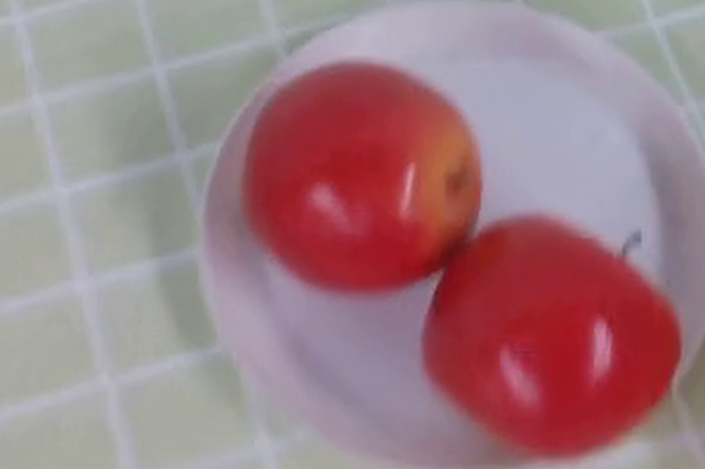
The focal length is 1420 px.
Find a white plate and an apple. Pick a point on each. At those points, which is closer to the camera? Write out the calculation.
White plate: at (588, 144), depth ~ 54.2 cm
Apple: at (364, 166), depth ~ 46.5 cm
Depths: 46.5 < 54.2
Answer: apple
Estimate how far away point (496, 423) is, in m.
0.461
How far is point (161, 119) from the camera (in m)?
0.565
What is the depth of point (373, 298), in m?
0.522
